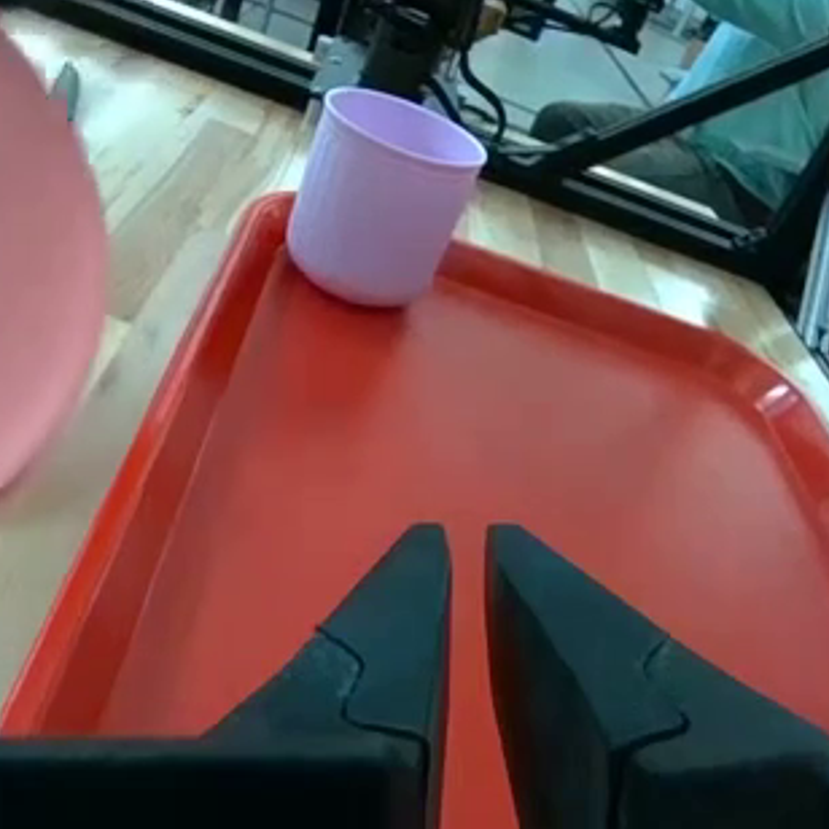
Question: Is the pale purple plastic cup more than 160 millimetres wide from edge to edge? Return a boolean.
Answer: false

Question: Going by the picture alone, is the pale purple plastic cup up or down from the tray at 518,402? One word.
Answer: up

